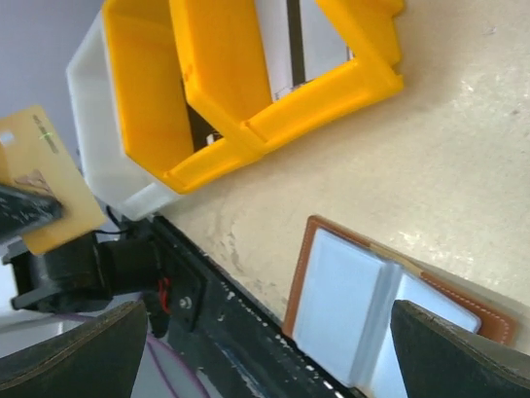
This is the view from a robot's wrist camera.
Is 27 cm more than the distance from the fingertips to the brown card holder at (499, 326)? yes
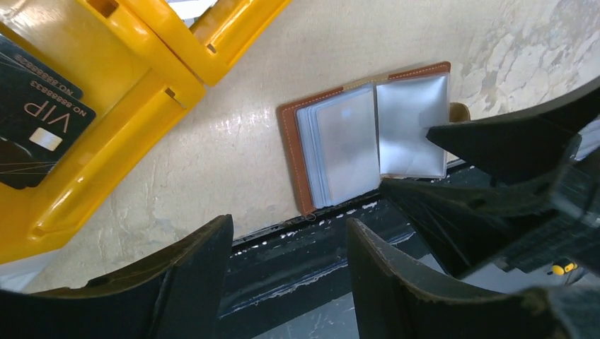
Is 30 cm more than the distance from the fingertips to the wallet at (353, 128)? yes
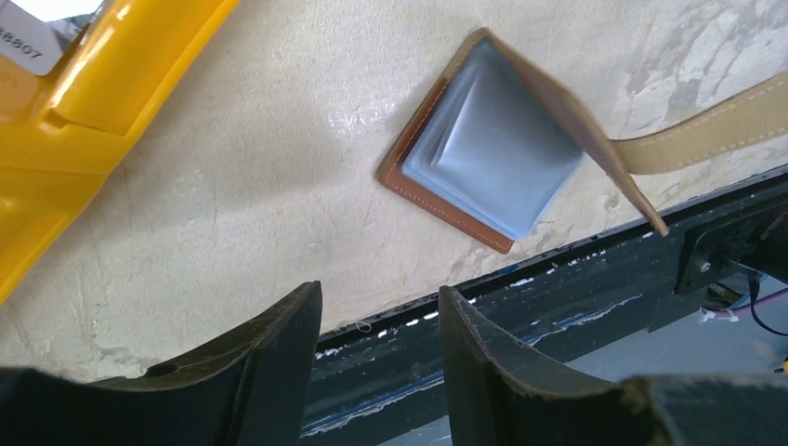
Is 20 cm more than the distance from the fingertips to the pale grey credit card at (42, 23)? yes
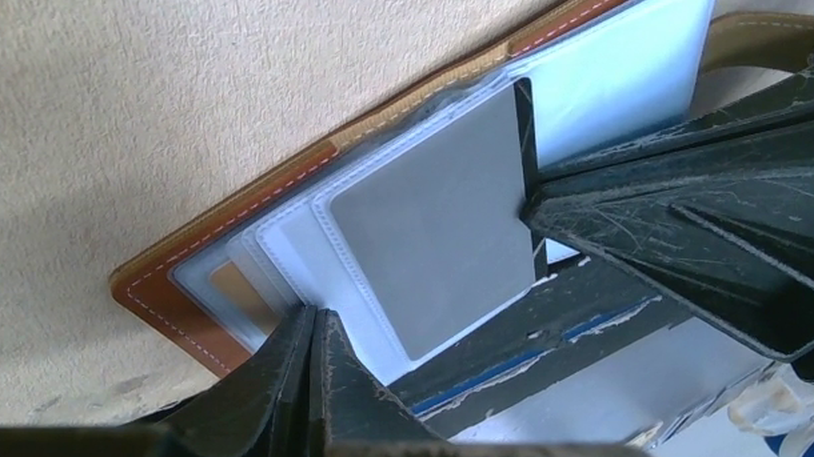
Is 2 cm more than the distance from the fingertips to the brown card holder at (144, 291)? no
